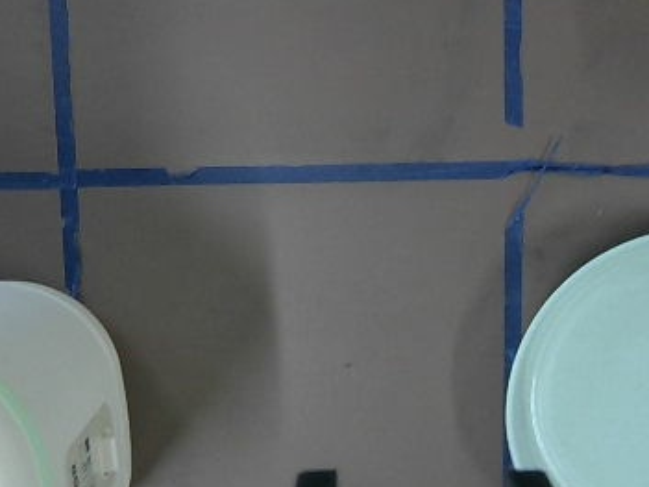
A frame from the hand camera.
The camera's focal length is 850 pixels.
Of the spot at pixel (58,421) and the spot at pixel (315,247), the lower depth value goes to the spot at pixel (58,421).
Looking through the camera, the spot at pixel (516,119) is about 457 mm away.
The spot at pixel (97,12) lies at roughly 459 mm from the camera.
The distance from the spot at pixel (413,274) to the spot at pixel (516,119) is 102 mm.
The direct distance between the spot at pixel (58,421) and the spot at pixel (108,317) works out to 123 mm.
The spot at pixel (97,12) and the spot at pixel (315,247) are 172 mm apart.
